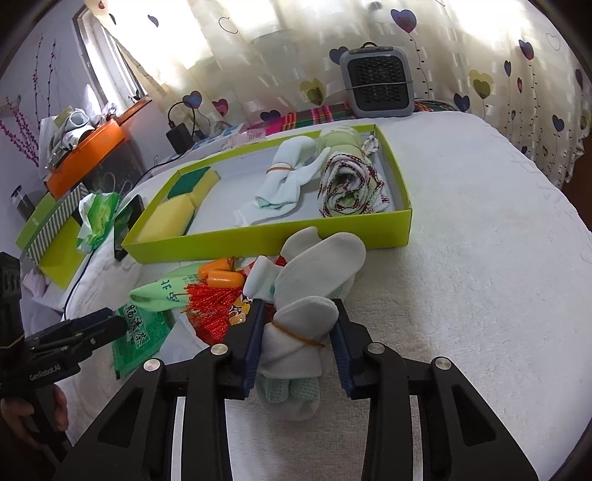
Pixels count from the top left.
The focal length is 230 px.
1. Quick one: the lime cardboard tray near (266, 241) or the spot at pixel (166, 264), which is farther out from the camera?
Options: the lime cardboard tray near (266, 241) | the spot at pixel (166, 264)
the spot at pixel (166, 264)
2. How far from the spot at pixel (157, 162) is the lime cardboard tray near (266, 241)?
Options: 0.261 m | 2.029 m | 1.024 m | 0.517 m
0.517 m
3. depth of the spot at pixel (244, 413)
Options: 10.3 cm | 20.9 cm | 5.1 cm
10.3 cm
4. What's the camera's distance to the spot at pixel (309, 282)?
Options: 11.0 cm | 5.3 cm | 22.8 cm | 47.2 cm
11.0 cm
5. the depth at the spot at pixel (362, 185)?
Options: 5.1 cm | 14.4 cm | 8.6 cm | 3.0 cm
14.4 cm
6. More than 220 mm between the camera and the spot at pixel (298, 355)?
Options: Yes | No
No
